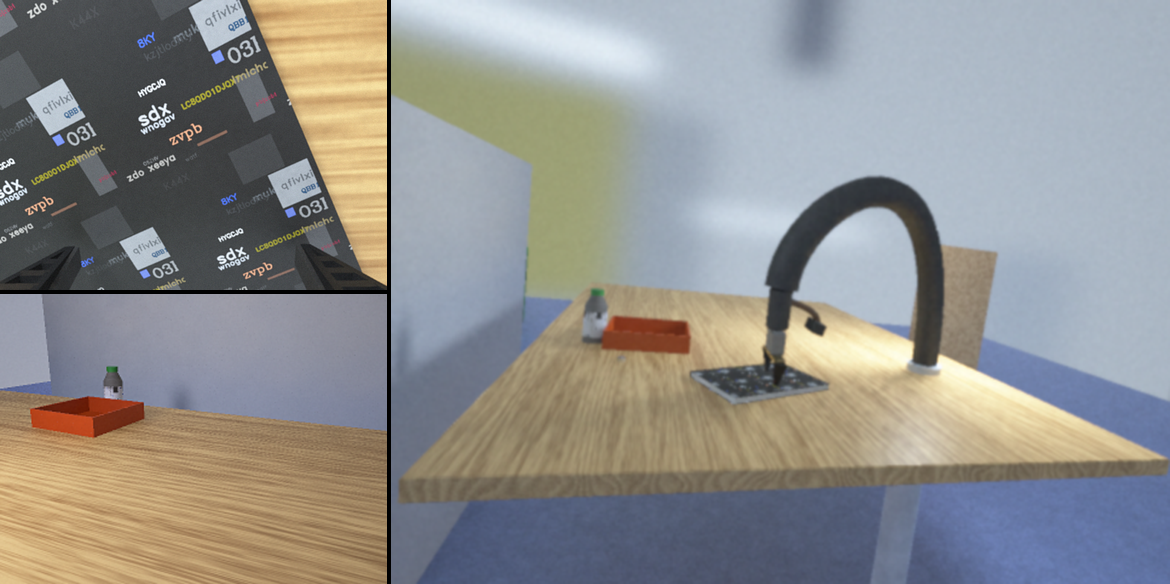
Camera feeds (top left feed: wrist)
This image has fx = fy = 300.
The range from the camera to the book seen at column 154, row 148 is 4.2 inches.
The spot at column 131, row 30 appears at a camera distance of 3.8 inches.
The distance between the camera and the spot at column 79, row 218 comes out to 4.6 inches.
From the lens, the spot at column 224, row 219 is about 4.5 inches away.
